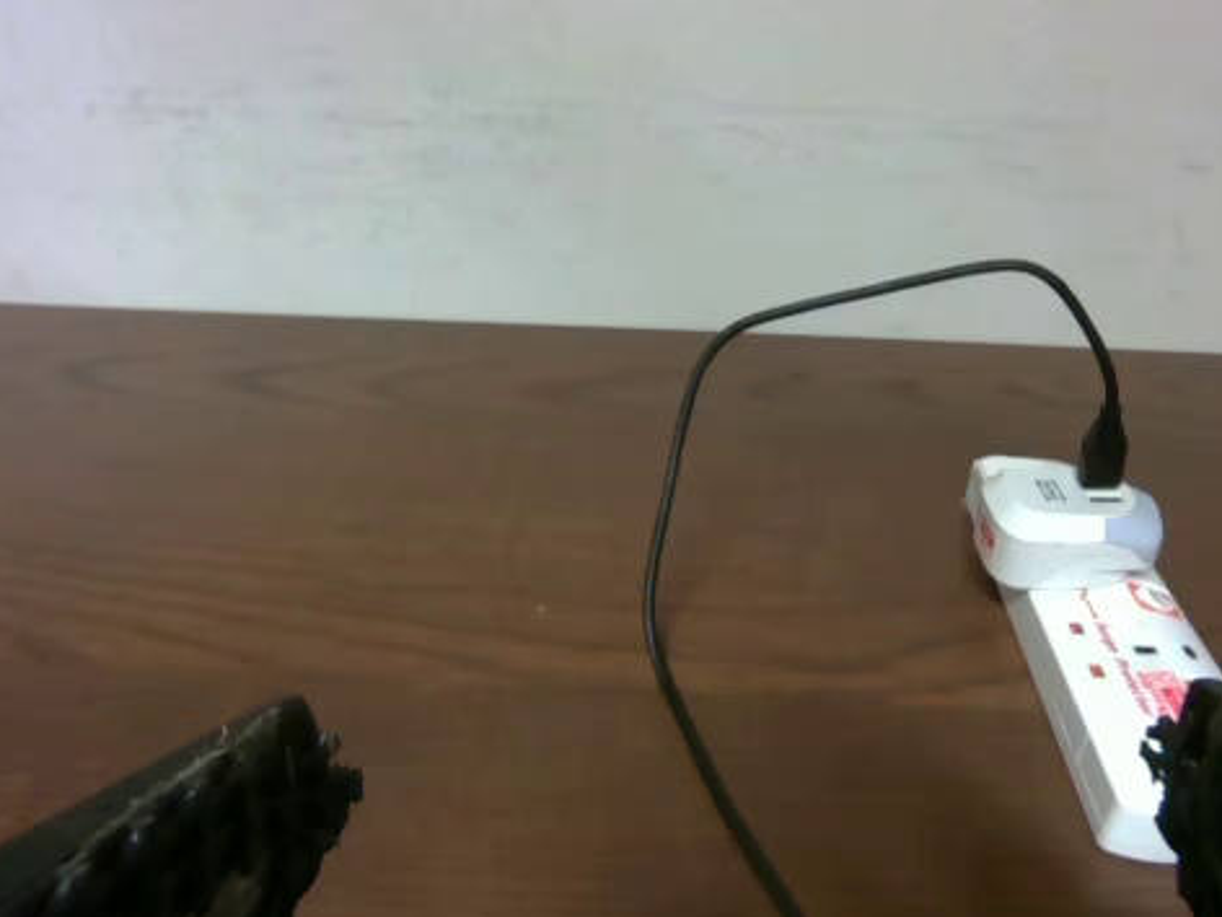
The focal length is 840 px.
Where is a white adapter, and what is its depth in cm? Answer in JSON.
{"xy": [1067, 540], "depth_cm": 32.6}
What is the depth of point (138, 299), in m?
0.604
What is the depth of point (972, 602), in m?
0.363
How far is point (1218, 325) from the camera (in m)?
0.605
